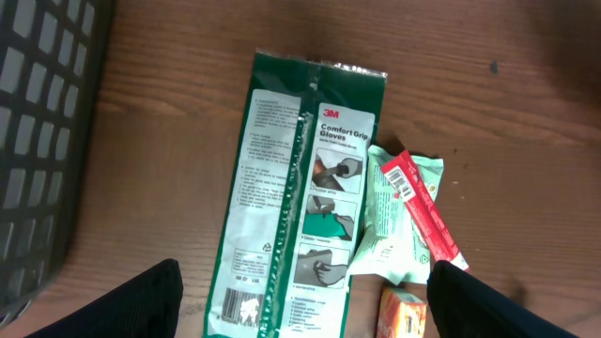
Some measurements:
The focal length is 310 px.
Suppose the image is mirrored so that its left and right trade places. Is the pale green pouch then on the left or right side? -> left
Which side should I shove the pale green pouch from, left or right, so it slides out of the frame across the closer side edge? -> left
